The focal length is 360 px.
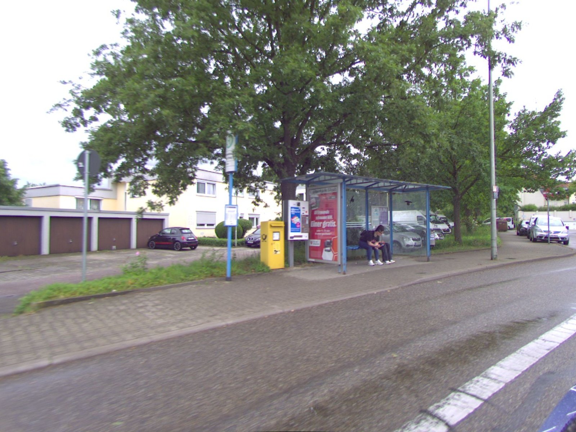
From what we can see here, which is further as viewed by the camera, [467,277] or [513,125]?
[513,125]

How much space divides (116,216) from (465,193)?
2122cm

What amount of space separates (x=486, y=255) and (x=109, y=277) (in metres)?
11.9

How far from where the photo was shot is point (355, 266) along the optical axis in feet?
33.0

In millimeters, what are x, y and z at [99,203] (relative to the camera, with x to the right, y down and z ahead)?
(-17155, -1118, 32905)

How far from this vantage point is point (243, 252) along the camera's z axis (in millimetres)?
11299

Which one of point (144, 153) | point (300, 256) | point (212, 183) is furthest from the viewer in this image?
point (212, 183)

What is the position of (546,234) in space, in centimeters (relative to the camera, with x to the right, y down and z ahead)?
(1500, 103, 2046)

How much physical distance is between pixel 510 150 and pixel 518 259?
8.23 m

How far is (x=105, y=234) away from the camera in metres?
22.8

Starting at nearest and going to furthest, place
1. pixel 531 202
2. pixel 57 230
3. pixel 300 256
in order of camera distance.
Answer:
pixel 300 256
pixel 57 230
pixel 531 202

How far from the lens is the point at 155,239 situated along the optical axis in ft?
79.7

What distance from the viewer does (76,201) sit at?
31450mm

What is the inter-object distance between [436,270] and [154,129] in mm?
8265

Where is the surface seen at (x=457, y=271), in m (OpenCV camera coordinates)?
(4.20, 1.32, 8.79)

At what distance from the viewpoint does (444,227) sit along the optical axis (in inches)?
1071

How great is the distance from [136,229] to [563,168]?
24762 millimetres

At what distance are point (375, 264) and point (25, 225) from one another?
18540 millimetres

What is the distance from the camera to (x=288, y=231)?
9324 millimetres

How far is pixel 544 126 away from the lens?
14.8 m

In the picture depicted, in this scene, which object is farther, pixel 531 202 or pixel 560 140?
pixel 531 202

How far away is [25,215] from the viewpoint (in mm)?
19051

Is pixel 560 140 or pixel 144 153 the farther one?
pixel 560 140
